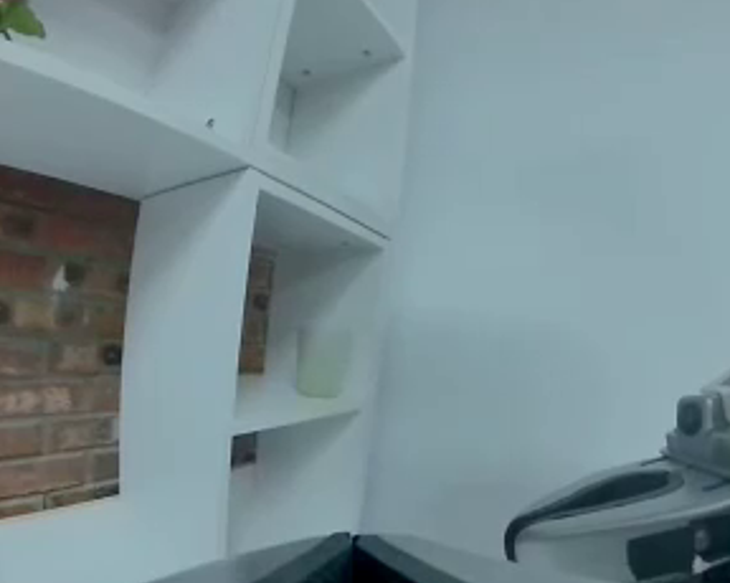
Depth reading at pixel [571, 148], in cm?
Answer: Approx. 62.0 cm
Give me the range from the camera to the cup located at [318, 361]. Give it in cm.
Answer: Approx. 56.9 cm
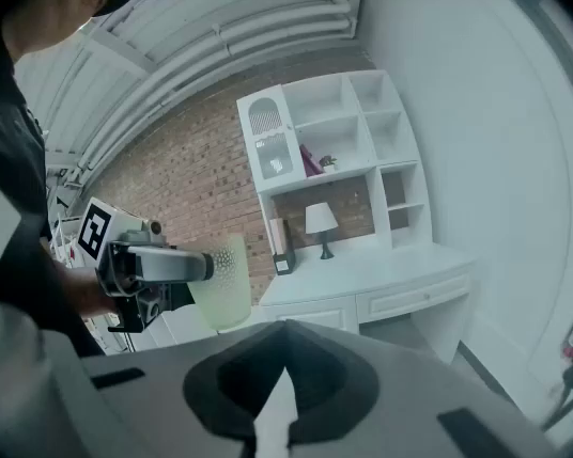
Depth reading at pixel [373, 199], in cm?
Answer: Approx. 97.0 cm
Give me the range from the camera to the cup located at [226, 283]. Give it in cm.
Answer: Approx. 15.7 cm
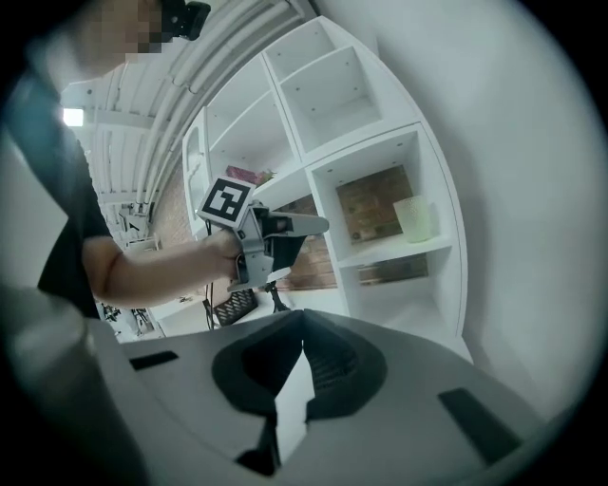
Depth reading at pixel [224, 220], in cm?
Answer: Approx. 16.7 cm
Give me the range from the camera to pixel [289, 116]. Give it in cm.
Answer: Approx. 31.8 cm
